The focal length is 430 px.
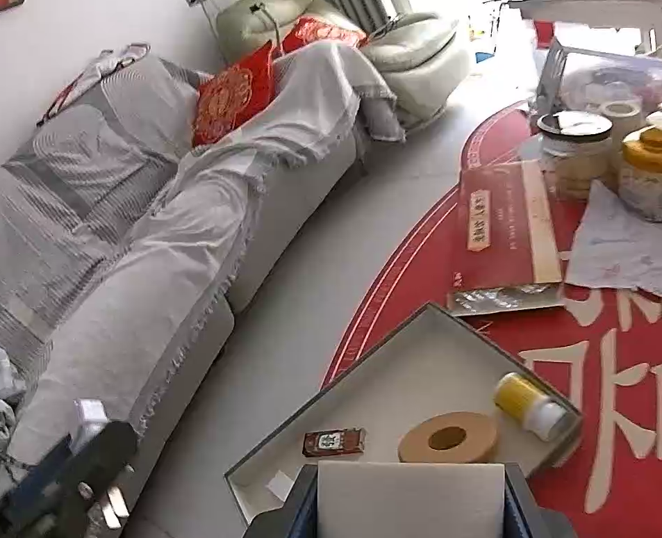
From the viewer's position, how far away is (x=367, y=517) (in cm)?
7.7

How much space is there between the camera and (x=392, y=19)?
2259 millimetres

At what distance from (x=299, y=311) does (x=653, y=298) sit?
42.40 inches

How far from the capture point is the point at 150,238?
108.2cm

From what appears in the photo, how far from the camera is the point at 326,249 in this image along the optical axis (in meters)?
1.525

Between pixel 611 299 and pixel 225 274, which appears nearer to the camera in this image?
pixel 611 299

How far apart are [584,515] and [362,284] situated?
106.6cm

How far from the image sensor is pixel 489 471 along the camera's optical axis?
0.258 ft

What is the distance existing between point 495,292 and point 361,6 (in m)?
2.475

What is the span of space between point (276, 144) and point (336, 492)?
49.59 inches

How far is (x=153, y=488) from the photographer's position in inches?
41.99

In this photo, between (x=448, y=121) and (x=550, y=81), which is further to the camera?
(x=448, y=121)

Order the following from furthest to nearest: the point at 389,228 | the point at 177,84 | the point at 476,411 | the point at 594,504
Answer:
the point at 177,84 → the point at 389,228 → the point at 476,411 → the point at 594,504

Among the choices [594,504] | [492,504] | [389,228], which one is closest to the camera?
[492,504]

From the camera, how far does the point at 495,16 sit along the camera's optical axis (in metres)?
2.614

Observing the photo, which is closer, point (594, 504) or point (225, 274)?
point (594, 504)

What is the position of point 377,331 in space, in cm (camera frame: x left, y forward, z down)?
(-5.5, 49.7, 7.4)

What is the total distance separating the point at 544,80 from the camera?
1.922 ft

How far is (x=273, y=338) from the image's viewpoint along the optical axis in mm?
1289

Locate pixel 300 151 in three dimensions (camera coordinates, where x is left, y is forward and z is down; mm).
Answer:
(102, 1291, -362)

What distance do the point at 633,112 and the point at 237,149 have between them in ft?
3.428

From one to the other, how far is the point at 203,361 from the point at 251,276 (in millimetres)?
279

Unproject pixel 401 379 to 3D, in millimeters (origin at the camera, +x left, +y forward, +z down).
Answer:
(-72, 425, 113)
